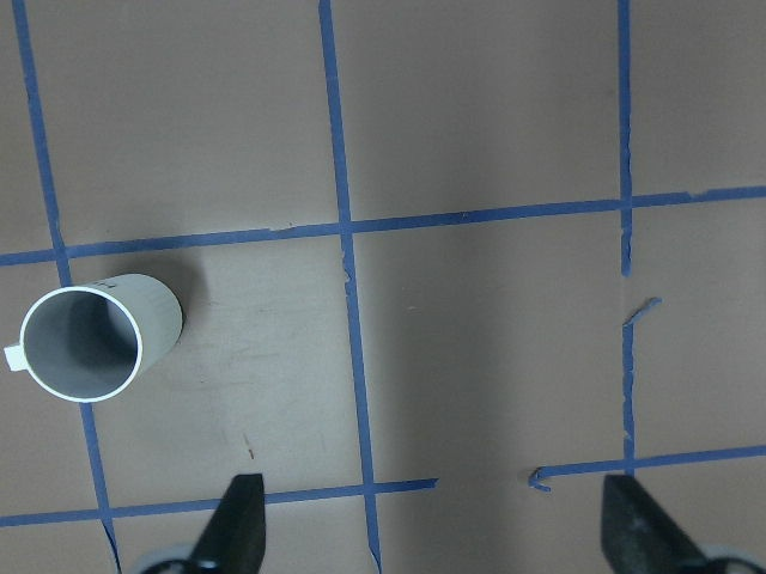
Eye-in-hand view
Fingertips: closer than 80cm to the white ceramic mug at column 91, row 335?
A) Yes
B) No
A) Yes
